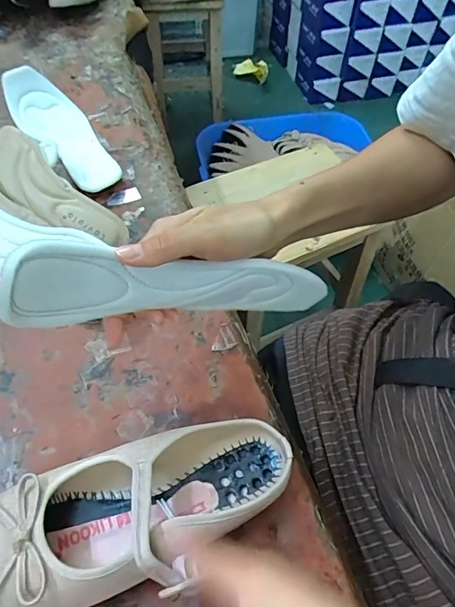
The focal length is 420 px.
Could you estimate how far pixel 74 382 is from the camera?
1.230ft

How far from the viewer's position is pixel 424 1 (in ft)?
5.09

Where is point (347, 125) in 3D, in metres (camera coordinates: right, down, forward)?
(0.463, -0.682, 1.640)

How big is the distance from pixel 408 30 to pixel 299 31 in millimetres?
423

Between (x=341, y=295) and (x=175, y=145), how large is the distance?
89.5 cm

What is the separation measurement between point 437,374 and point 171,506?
9.12 inches

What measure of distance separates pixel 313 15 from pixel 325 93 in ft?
0.94

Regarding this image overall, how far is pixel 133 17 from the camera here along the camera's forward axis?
0.69 meters

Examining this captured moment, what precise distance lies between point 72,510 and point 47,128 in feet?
1.55

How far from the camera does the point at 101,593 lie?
0.876 ft

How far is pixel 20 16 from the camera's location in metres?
0.70

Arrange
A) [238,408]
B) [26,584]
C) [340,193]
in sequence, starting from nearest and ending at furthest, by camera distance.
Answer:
[26,584] → [340,193] → [238,408]

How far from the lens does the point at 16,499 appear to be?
0.923ft

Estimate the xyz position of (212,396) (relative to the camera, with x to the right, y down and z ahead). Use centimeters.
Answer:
(-1.3, 8.2, 36.7)

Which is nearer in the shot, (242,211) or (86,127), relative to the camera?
(242,211)

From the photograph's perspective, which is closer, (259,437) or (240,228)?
(240,228)

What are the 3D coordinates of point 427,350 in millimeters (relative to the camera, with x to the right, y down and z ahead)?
(174, 41, 366)

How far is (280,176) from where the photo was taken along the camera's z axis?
2.737ft

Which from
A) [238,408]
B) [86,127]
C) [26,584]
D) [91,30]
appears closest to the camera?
[26,584]

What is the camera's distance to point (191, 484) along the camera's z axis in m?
0.32

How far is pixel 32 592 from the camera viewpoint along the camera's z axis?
0.25 metres

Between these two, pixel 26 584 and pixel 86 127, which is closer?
pixel 26 584
